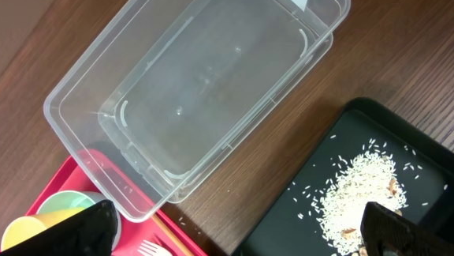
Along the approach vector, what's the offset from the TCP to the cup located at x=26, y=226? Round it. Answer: About 15 cm.
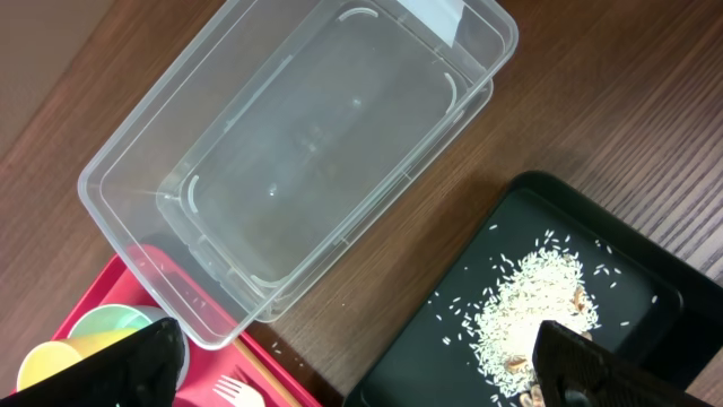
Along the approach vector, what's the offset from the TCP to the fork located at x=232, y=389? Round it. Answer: About 18 cm.
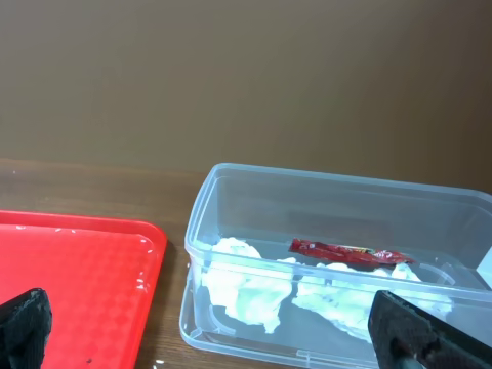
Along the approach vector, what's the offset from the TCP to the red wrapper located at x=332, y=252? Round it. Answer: About 25 cm.
